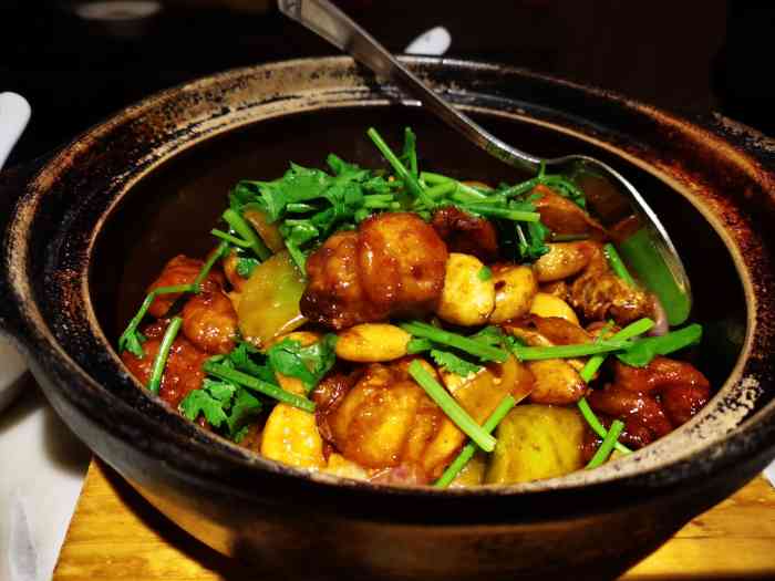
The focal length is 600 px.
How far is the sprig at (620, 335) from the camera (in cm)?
21.1
